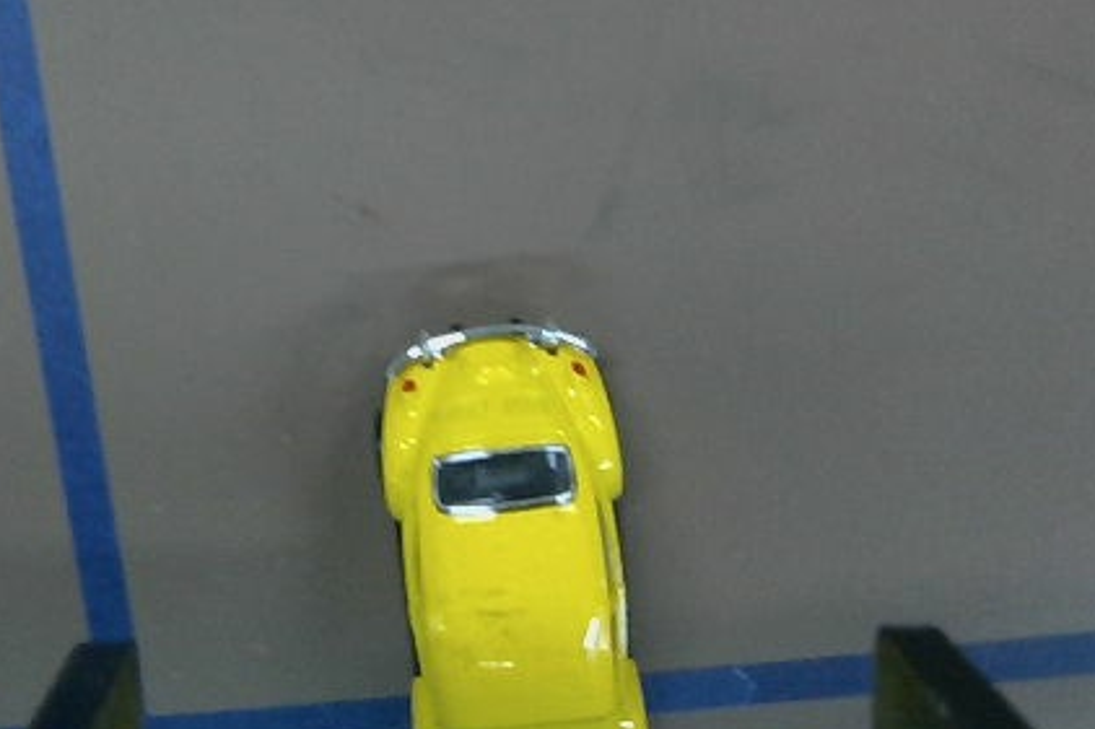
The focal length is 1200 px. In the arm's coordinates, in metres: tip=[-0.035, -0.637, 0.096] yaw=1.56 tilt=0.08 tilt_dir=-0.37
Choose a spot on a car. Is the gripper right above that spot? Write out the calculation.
Car: pixel (494, 431)
Going straight down, the gripper lands at: (487, 495)
Offset right in the image ≈ 0.002 m
Offset up in the image ≈ 0.009 m
Image right, in the arm's axes = (cos(yaw), sin(yaw)) = (cos(1.56), sin(1.56)) = (0.011, 1.000)
Image up, in the arm's axes = (-sin(yaw), cos(yaw)) = (-1.000, 0.011)
Move = offset right · image right + offset up · image up = 0.002 · (0.011, 1.000) + 0.009 · (-1.000, 0.011) = (-0.009, 0.002) m
Goal = tip + move = (-0.035, -0.637) + (-0.009, 0.002) = (-0.044, -0.635) m
Distance to move = √((-0.009)² + 0.002²) = 0.009 m
Lined up (within 0.02 m)? 0.009 < 0.02, so yes
